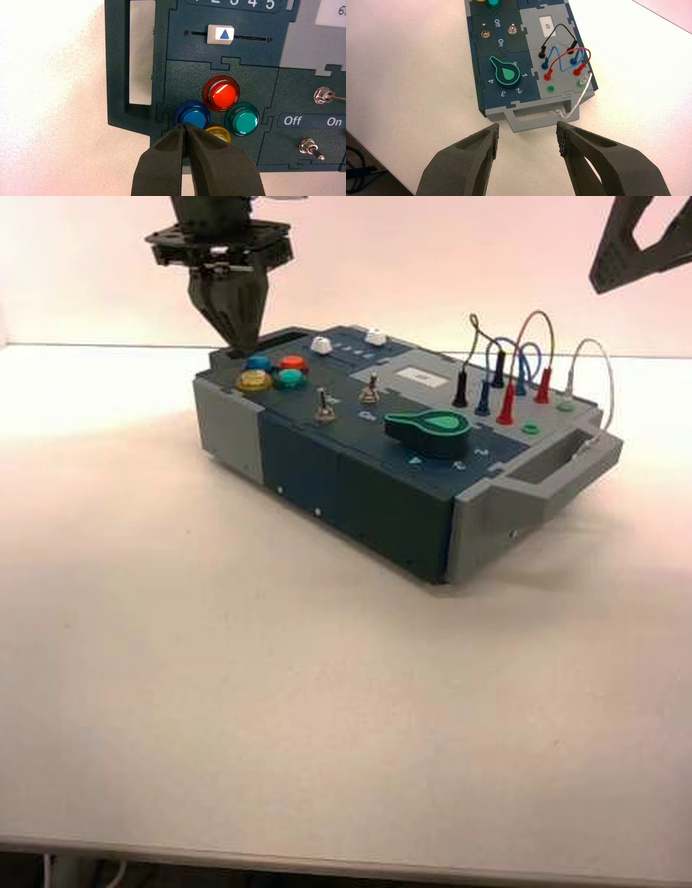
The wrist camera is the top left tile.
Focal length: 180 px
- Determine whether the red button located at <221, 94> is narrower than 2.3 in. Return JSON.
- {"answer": true}
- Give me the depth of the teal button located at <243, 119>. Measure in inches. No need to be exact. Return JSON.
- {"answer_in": 6}
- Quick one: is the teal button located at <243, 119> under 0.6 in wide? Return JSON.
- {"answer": false}
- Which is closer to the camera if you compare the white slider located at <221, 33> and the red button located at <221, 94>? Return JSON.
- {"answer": "white slider"}
